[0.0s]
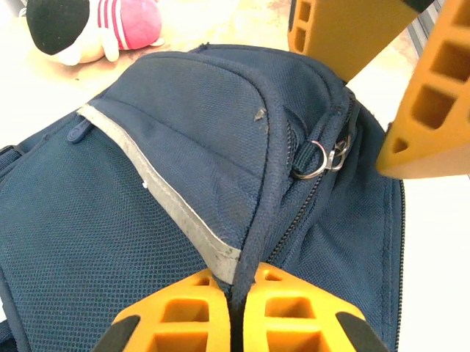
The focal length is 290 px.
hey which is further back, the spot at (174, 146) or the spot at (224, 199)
That's the spot at (174, 146).
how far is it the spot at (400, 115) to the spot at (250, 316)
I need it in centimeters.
7.1 centimetres or so.
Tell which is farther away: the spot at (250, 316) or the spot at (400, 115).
Looks like the spot at (400, 115).
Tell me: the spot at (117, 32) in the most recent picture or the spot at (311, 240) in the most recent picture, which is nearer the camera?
The closer one is the spot at (311, 240) in the most recent picture.
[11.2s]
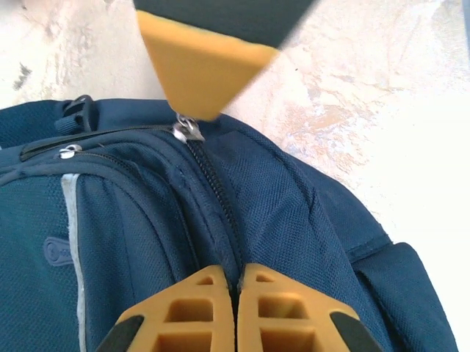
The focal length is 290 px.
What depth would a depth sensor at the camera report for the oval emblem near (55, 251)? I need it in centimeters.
Approximately 12.6 centimetres.
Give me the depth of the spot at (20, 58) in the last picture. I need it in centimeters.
The camera is 33.9 centimetres from the spot at (20, 58) in the last picture.
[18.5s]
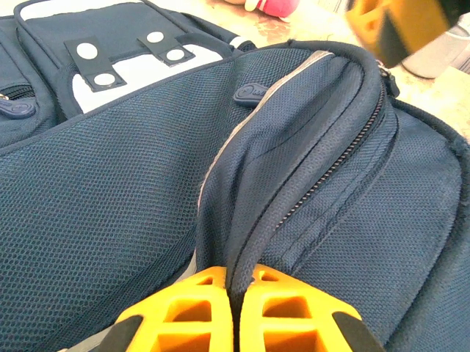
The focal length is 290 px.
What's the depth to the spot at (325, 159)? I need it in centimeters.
It's 8.6 centimetres away.
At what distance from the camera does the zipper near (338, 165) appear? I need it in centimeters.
Roughly 9.6 centimetres from the viewpoint.
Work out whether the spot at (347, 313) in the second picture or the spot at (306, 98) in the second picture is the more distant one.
The spot at (306, 98) in the second picture is farther.
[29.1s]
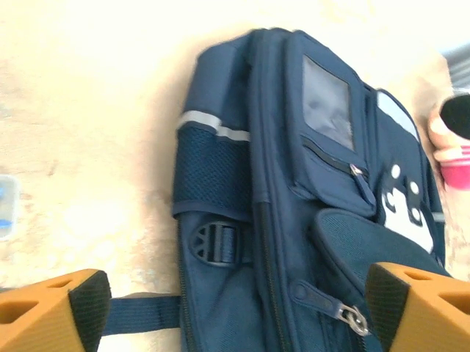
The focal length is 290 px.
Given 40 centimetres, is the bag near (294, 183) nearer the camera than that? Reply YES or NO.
YES.
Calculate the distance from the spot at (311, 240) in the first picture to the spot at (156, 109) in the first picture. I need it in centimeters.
My estimate is 9.6 centimetres.
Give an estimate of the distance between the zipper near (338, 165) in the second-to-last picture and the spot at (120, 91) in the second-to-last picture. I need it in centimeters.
Looks like 17.0 centimetres.
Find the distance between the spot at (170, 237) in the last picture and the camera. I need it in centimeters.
It's roughly 24.4 centimetres from the lens.
